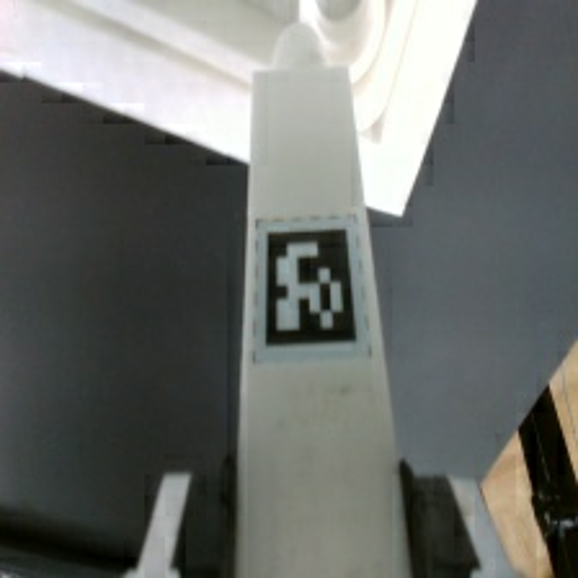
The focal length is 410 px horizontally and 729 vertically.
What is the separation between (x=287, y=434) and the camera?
79 millimetres

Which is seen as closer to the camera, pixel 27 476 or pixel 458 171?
pixel 458 171

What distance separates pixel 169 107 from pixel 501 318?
218 millimetres

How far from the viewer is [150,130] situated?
8.45 inches

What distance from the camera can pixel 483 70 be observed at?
0.648 ft

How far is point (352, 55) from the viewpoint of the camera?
0.169 m

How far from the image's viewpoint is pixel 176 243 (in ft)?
0.809

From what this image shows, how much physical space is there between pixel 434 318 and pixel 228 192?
14.2 cm

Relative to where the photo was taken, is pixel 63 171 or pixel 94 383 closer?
pixel 63 171

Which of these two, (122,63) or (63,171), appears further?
(63,171)

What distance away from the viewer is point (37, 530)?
0.399 m

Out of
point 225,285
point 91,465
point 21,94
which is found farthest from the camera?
point 91,465

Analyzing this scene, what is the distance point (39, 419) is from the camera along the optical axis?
32.3cm

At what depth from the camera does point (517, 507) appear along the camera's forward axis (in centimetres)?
176.5

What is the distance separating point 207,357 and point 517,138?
20.6cm

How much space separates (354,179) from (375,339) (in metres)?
0.026

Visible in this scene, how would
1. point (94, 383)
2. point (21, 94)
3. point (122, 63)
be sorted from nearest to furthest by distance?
point (122, 63) → point (21, 94) → point (94, 383)

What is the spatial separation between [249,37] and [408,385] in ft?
0.619

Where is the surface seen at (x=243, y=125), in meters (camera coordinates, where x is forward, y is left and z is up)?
(0.180, 0.022, 0.040)

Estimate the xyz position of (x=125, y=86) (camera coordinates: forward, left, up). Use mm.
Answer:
(175, 72, 48)

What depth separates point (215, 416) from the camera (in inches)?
12.57

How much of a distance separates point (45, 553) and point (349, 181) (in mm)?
448

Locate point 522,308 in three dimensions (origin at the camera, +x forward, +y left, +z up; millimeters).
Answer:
(263, -147, -9)
